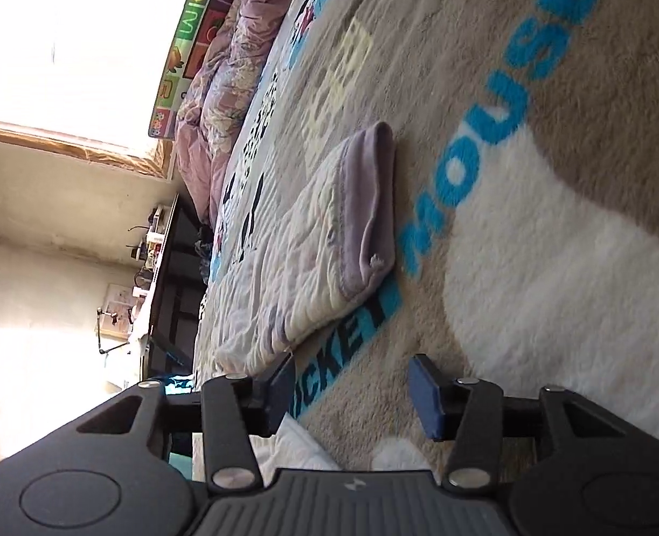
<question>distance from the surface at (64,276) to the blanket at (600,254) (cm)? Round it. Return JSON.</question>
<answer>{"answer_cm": 267}</answer>
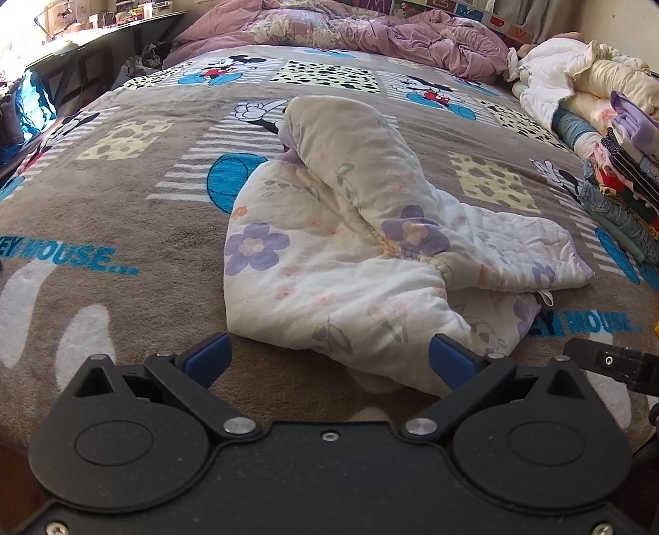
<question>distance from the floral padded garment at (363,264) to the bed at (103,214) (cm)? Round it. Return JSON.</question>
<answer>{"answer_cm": 29}</answer>
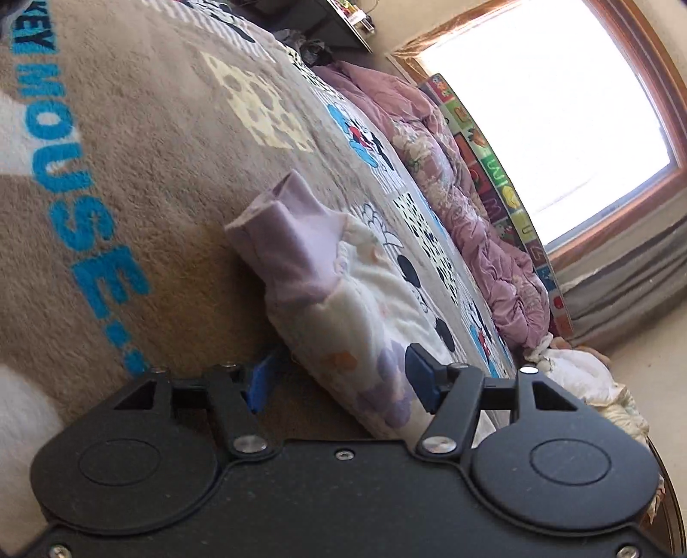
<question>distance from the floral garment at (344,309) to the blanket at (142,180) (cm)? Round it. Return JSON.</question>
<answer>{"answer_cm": 12}</answer>
